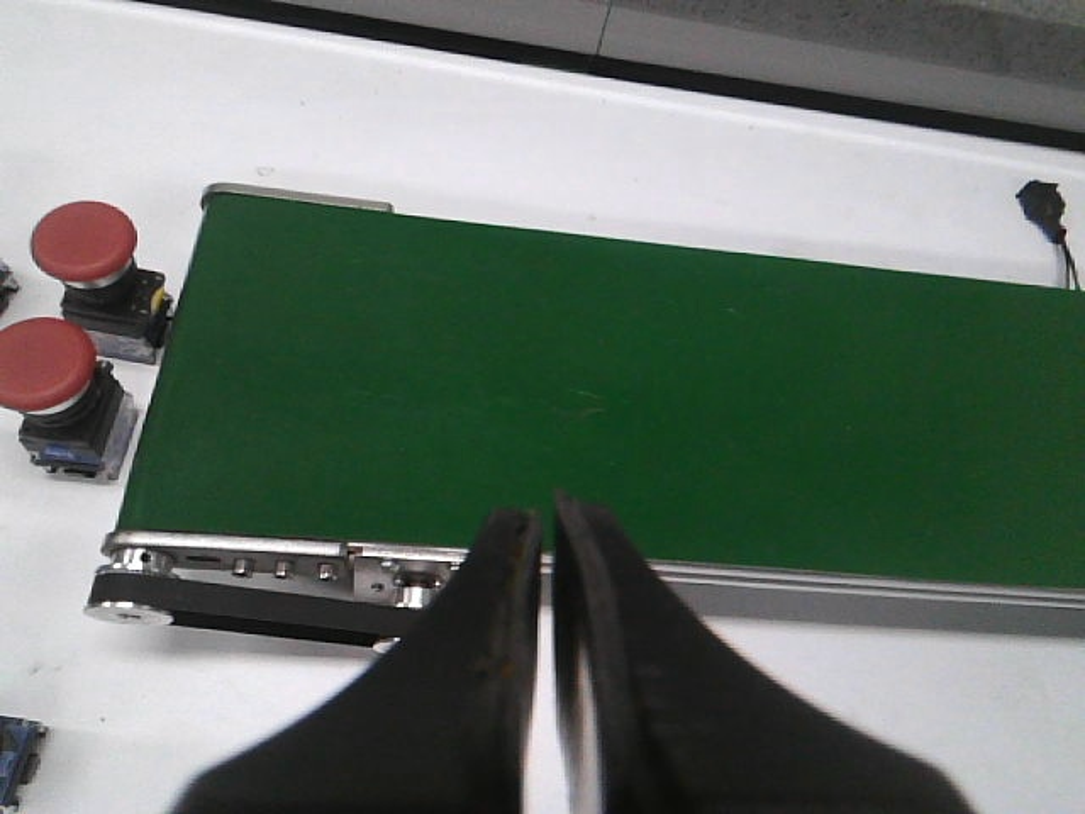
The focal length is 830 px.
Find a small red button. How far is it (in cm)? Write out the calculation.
Location: (46, 355)
Endpoints: (48, 317), (48, 409)
Size in pixels = 409 - 317 = 92 px
Physical size ≈ 3.6 cm
Depth = focal length · physical size / size in pixels = 830 · 3.6 / 92 = 32.5 cm
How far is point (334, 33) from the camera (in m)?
0.512
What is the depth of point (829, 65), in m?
0.526
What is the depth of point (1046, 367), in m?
0.389
